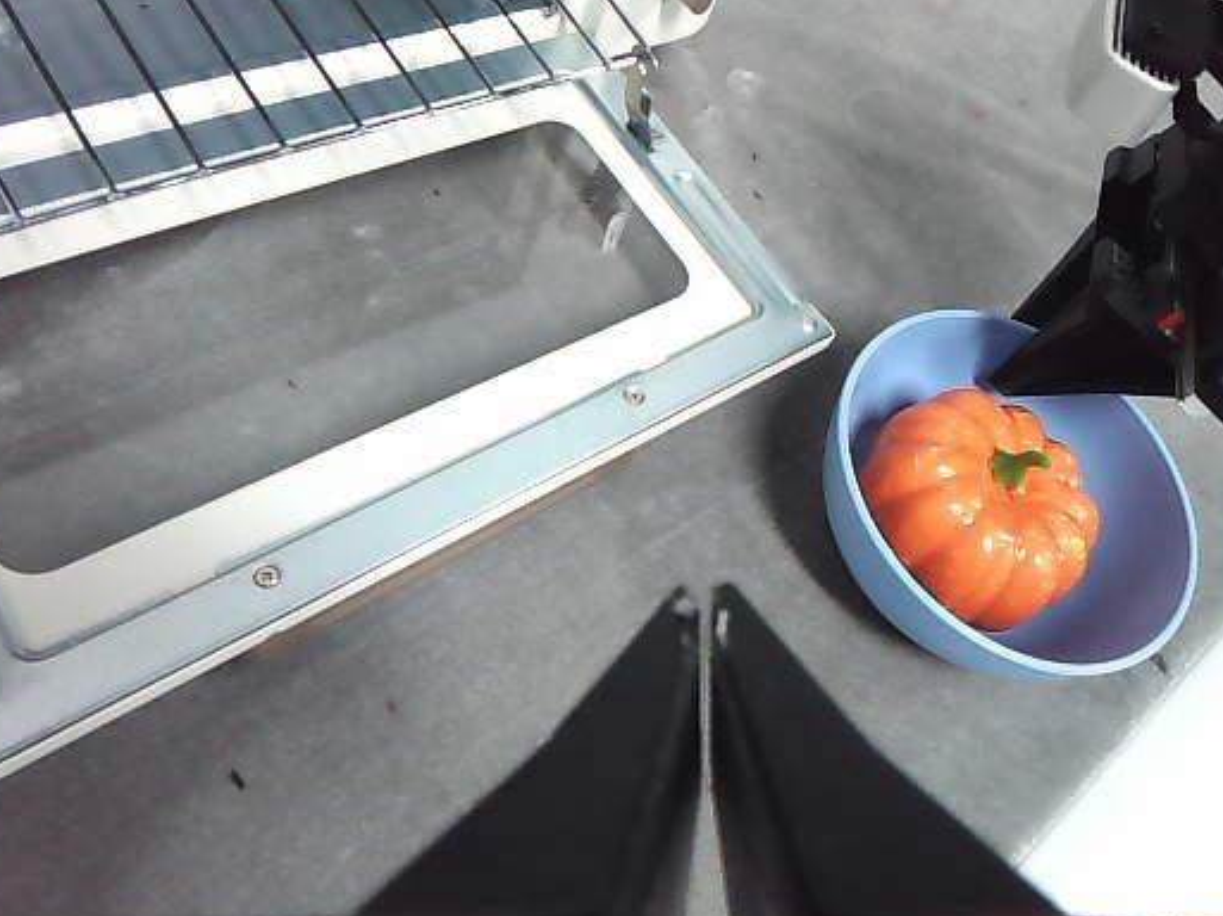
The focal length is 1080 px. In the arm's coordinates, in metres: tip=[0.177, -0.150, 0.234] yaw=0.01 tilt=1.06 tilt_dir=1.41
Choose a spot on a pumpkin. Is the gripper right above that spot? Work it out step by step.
Pumpkin: pixel (976, 504)
Spot straight below the gripper: below the picture
Error right in the picture ≈ 0.137 m
Error up in the picture ≈ 0.130 m
Picture right, in the arm's axes = (cos(yaw), sin(yaw)) = (cos(0.01), sin(0.01)) = (1.000, 0.010)
Picture up, in the arm's axes = (-sin(yaw), cos(yaw)) = (-0.010, 1.000)
Move = error right × picture right + error up × picture up = 0.137 × (1.000, 0.010) + 0.130 × (-0.010, 1.000) = (0.136, 0.131) m
Target = tip + move = (0.177, -0.150) + (0.136, 0.131) = (0.313, -0.019) m
Distance to move = √(0.136² + 0.131²) = 0.189 m
Lined up (within 0.02 m)? 0.189 ≥ 0.02, so no
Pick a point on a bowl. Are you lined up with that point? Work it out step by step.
Bowl: pixel (1143, 576)
Spot straight below the gripper: below the picture
Error right in the picture ≈ 0.213 m
Error up in the picture ≈ 0.126 m
Picture right, in the arm's axes = (cos(yaw), sin(yaw)) = (cos(0.01), sin(0.01)) = (1.000, 0.010)
Picture up, in the arm's axes = (-sin(yaw), cos(yaw)) = (-0.010, 1.000)
Move = error right × picture right + error up × picture up = 0.213 × (1.000, 0.010) + 0.126 × (-0.010, 1.000) = (0.212, 0.128) m
Target = tip + move = (0.177, -0.150) + (0.212, 0.128) = (0.389, -0.022) m
Distance to move = √(0.212² + 0.128²) = 0.248 m
Lined up (within 0.02 m)? 0.248 ≥ 0.02, so no
